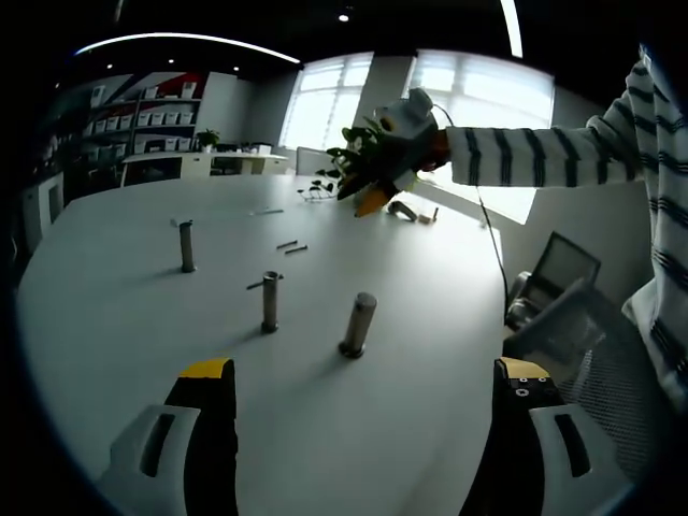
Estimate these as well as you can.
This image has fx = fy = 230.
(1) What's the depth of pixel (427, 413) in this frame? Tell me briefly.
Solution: I'd say 0.17 meters.
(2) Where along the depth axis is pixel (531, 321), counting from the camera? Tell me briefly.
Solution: Its depth is about 0.26 meters.
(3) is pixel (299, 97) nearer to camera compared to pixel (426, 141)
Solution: No.
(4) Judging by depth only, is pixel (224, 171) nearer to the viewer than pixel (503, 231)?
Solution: No.
